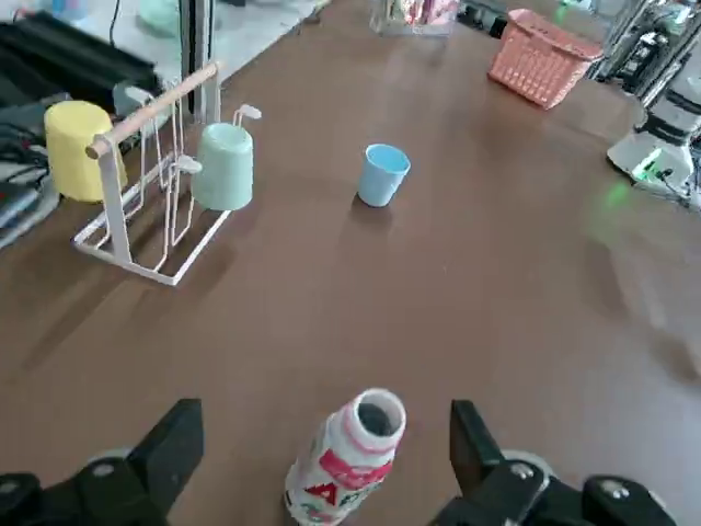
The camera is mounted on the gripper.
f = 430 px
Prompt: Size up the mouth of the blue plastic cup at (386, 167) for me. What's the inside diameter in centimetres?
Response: 7.2

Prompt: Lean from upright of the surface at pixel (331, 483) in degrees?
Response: 3

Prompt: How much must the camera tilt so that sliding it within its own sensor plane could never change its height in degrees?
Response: 45

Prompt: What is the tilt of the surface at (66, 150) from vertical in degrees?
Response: 9

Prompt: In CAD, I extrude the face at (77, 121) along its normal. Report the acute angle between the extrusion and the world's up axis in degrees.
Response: 9

